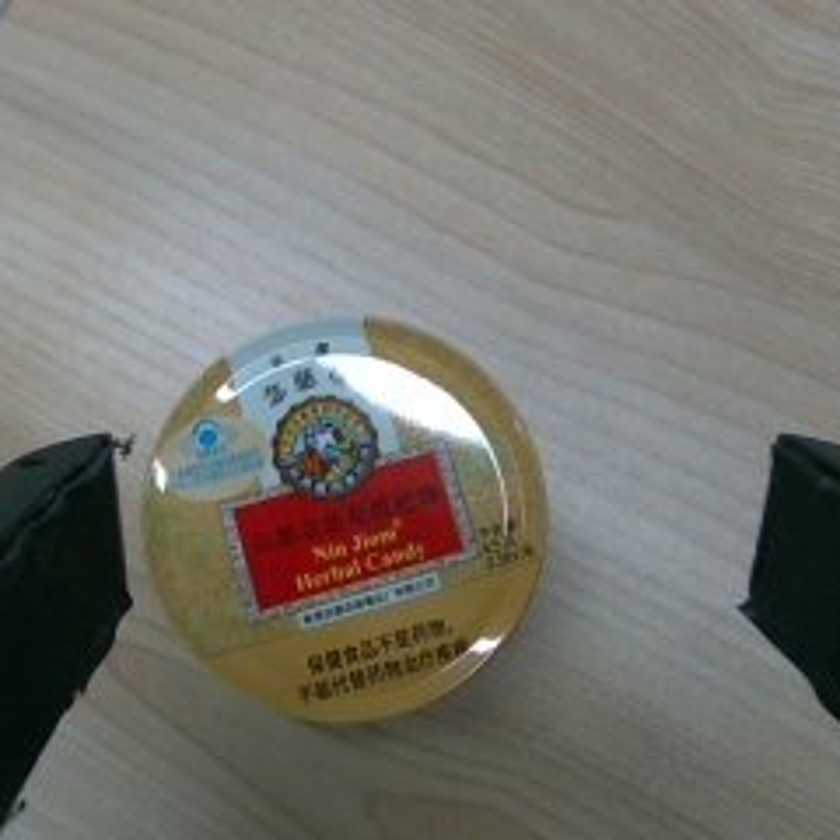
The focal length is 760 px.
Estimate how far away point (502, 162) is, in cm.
16.6
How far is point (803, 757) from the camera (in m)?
0.148
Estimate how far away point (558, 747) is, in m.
0.147
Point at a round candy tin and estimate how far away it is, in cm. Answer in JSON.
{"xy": [344, 516], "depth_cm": 12.9}
